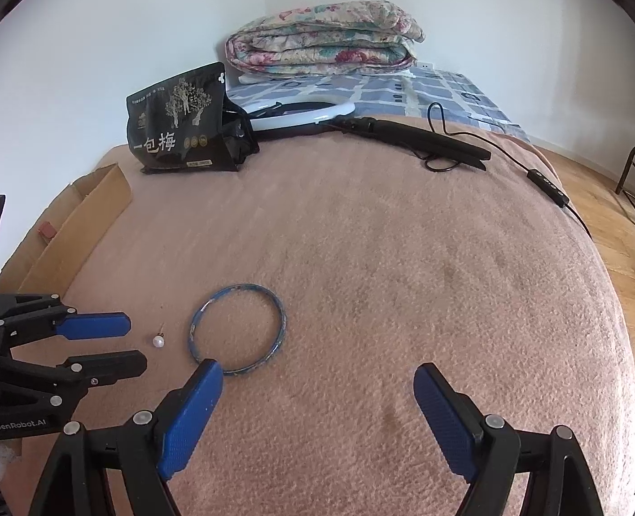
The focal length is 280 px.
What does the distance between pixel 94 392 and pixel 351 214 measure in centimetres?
27.3

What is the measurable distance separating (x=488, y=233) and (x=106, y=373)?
1.003ft

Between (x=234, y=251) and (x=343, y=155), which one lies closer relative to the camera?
(x=234, y=251)

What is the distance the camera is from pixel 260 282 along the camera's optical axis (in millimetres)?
204

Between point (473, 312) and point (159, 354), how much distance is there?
0.737ft

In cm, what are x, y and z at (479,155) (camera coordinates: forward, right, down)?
(28.7, 20.1, -13.3)

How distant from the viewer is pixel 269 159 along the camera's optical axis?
0.354 metres

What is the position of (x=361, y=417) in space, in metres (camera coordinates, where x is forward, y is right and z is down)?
(0.131, 0.024, 0.086)

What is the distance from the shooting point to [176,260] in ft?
0.768

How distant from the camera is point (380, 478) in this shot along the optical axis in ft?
0.345

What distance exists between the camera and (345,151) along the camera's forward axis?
1.137 feet

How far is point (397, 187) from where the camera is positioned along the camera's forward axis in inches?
10.84

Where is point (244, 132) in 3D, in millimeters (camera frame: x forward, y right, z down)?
(347, -100, -176)

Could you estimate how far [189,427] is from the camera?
0.228 ft

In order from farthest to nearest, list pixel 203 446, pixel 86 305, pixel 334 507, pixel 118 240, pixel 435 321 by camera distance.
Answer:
pixel 118 240
pixel 86 305
pixel 435 321
pixel 203 446
pixel 334 507

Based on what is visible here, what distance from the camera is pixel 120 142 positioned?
0.597m

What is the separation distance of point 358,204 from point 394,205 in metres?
0.035

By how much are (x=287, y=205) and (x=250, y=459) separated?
22.1 centimetres

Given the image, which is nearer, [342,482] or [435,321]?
[342,482]

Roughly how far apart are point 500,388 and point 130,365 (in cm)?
22.6

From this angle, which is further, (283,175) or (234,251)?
(283,175)

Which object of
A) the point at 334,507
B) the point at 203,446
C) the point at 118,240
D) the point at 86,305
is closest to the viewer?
the point at 334,507

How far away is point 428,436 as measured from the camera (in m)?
0.117
